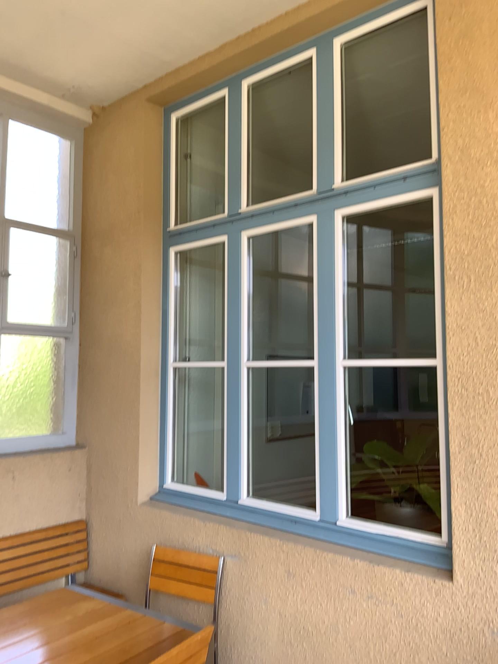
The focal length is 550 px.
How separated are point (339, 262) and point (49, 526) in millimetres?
2405

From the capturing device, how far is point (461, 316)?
213 centimetres

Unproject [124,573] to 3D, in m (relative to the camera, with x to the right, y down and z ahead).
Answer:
(-0.75, 1.52, 3.38)

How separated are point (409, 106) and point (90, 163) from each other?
223 cm

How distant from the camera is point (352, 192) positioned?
8.73 feet

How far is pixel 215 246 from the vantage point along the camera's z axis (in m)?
3.77

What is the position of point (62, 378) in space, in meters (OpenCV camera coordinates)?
(-1.30, 0.38, 3.88)

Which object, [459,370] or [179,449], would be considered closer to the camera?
[459,370]

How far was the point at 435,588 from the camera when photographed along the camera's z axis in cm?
215

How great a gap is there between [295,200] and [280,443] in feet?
7.86

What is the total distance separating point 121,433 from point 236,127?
201 centimetres

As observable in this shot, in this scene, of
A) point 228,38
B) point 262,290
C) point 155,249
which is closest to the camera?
point 228,38

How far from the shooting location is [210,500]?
10.1 ft

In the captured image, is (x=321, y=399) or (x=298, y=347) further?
(x=298, y=347)

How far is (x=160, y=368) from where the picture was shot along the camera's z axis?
344cm

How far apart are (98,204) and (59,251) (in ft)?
1.74

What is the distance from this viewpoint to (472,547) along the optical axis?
6.74ft

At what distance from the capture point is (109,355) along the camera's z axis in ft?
11.9

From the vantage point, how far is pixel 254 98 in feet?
12.1

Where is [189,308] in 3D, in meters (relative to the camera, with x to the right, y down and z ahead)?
(-0.40, -0.11, 3.83)

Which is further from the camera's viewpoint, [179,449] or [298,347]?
[298,347]

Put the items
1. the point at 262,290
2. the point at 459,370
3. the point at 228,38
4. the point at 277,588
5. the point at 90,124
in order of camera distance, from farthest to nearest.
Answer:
1. the point at 262,290
2. the point at 90,124
3. the point at 228,38
4. the point at 277,588
5. the point at 459,370

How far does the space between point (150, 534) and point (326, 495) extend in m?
1.16
